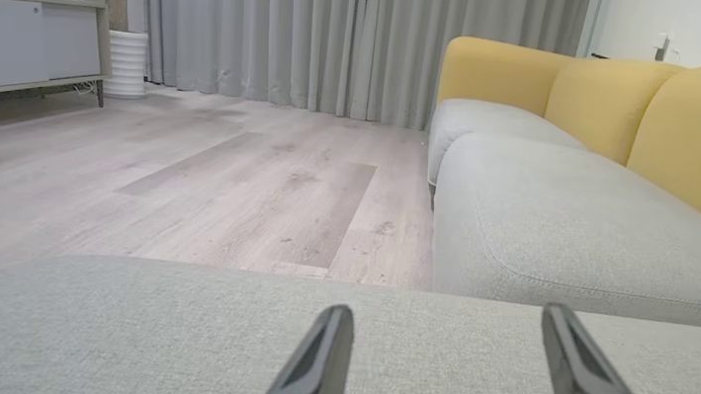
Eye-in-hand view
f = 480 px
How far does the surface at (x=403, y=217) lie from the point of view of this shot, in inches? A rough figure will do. ~68 in
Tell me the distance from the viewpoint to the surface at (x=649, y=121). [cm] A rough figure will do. ~142 cm
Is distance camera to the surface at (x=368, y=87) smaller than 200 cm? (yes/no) No
